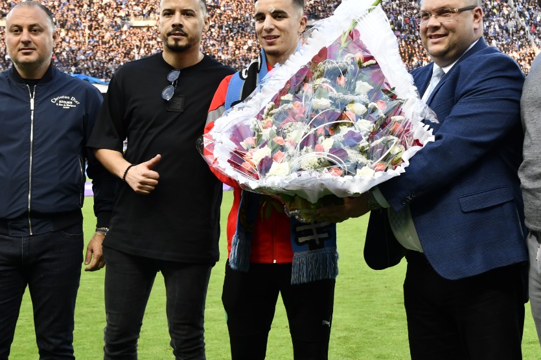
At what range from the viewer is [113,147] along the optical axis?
374cm

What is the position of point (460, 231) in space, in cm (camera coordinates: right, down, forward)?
(74, 20, 298)

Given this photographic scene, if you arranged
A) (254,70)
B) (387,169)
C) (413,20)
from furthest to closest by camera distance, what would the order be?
(413,20), (254,70), (387,169)

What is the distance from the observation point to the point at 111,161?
3.66 m

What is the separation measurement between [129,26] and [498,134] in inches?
1676

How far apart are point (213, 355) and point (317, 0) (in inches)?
1585

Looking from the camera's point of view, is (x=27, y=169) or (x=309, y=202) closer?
(x=309, y=202)

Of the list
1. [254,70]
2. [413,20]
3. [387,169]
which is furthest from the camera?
[413,20]

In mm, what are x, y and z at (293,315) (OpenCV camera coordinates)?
(103, 614, 3483)

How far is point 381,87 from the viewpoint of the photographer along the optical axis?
9.90 ft

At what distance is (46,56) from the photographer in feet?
12.9

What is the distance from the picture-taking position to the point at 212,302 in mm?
7854

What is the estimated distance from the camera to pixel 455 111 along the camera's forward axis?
9.92ft

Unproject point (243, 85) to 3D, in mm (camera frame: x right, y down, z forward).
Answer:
(-118, -410, 3427)

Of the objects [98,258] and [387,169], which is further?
[98,258]

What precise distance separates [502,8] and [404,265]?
37332 mm

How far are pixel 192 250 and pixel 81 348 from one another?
2.78m

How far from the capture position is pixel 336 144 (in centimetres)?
291

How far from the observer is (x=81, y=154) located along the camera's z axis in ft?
13.0

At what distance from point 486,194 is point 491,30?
1641 inches

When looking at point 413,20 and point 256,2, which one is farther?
point 413,20

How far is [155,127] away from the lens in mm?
3661

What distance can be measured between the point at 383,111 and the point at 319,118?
246mm
